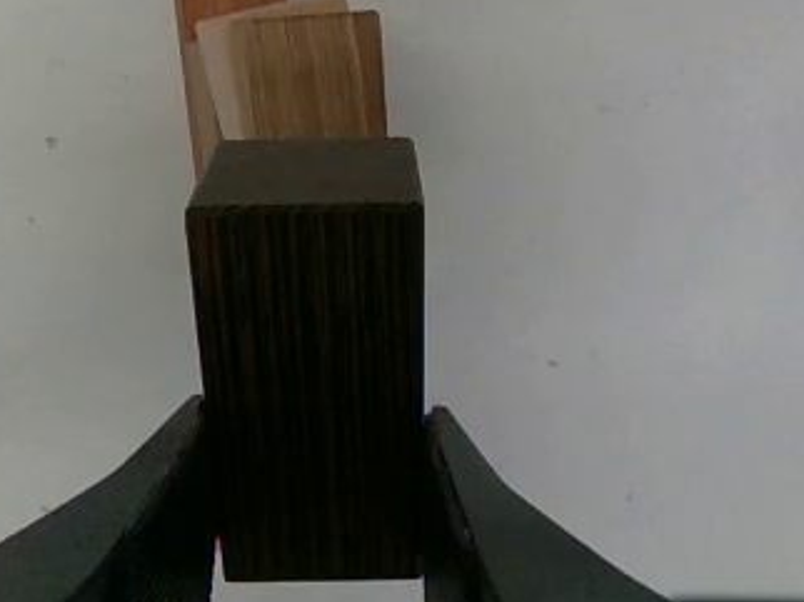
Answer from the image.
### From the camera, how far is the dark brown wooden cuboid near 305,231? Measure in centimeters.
12.4 cm

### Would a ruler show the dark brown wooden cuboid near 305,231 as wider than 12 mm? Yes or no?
yes

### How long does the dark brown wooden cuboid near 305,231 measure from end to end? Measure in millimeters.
65 mm

